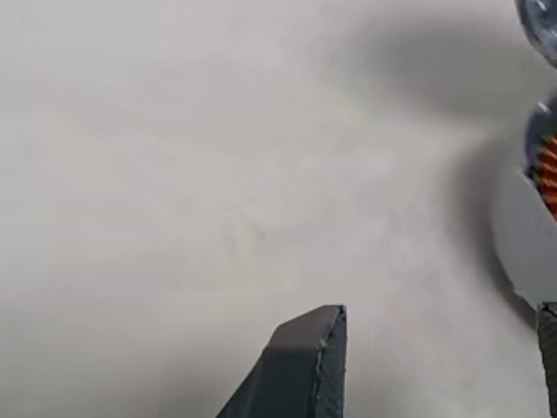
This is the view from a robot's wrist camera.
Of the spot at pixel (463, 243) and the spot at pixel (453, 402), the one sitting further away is the spot at pixel (463, 243).
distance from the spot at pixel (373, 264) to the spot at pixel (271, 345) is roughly 6 centimetres
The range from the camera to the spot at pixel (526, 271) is 13 centimetres.
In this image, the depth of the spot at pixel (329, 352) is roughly 9 centimetres.
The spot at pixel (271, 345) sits 9 centimetres from the camera.
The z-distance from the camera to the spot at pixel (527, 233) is 13 centimetres.
